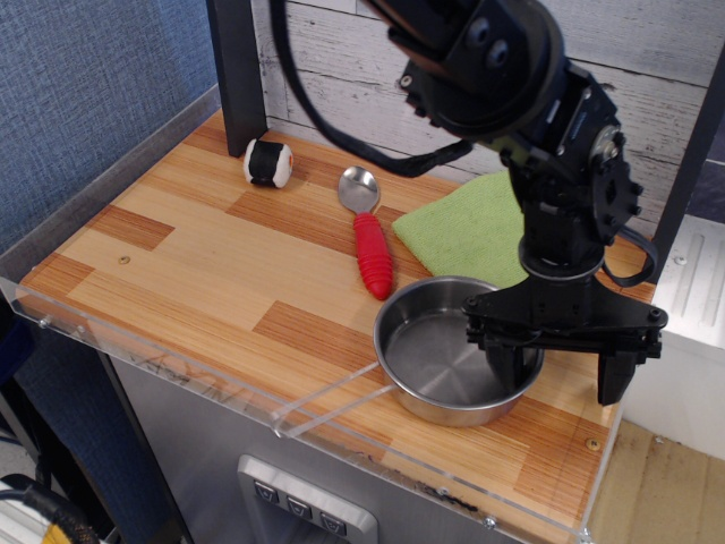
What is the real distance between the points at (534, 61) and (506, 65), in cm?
1.0
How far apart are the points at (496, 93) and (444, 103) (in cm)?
2.0
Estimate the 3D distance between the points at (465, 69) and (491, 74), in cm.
1.3
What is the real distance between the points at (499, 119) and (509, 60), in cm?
1.9
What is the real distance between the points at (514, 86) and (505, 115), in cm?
0.9
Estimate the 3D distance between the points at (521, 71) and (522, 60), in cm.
0.3
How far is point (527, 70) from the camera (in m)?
0.212
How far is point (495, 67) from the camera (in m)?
0.204
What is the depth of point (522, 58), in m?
0.211
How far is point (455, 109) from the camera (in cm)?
22.4
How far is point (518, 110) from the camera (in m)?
0.216
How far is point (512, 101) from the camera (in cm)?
21.3
